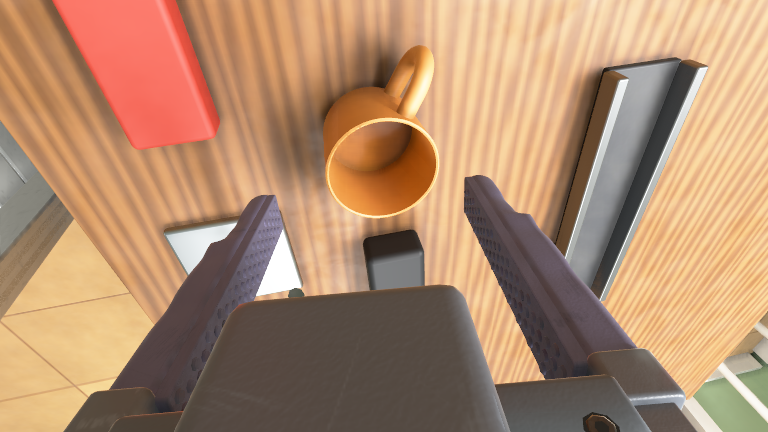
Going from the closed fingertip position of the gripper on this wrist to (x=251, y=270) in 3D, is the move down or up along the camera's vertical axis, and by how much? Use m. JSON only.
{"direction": "down", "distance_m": 0.024}

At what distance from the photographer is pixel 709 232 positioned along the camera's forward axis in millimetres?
433

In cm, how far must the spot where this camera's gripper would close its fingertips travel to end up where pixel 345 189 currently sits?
9.4

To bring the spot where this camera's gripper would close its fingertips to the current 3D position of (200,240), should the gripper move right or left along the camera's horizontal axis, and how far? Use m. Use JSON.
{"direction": "left", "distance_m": 0.139}

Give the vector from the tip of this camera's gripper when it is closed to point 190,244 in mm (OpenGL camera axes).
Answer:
(-147, -28, -133)

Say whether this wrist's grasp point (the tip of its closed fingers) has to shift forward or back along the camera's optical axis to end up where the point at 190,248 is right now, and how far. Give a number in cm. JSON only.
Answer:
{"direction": "forward", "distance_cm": 13.5}

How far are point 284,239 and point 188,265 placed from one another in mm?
81

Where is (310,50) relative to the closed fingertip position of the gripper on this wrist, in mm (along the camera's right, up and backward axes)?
(-40, 97, -70)

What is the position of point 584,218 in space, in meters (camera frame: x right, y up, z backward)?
(0.193, -0.002, -0.368)

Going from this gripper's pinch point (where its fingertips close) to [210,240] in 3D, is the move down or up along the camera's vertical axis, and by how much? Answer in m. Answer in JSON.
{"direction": "down", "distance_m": 0.025}

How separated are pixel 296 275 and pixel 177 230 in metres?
0.103

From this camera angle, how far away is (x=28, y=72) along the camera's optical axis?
21.8 centimetres

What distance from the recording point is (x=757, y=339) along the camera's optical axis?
2.542 metres

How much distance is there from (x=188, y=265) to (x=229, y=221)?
5.7 cm

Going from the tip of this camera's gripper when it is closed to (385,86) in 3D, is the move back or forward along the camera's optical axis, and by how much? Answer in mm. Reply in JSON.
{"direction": "forward", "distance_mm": 93}

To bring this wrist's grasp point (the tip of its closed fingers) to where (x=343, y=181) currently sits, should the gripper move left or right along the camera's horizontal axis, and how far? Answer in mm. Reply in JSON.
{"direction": "left", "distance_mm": 23}

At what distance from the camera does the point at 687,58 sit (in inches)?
11.49

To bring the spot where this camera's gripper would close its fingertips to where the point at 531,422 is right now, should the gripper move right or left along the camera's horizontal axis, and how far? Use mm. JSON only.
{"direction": "right", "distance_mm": 27}

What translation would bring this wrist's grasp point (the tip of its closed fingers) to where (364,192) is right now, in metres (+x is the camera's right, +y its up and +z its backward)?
(-0.008, 0.011, -0.101)

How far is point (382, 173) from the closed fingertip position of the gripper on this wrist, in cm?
12.3
